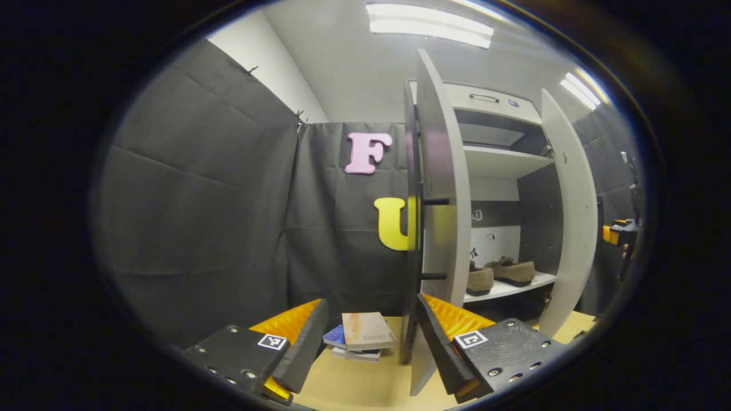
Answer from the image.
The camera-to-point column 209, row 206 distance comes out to 52.0 cm.
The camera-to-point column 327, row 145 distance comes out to 116.8 cm.
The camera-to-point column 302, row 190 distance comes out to 105.6 cm.
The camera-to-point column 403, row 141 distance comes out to 117.5 cm.
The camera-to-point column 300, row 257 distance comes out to 94.9 cm.
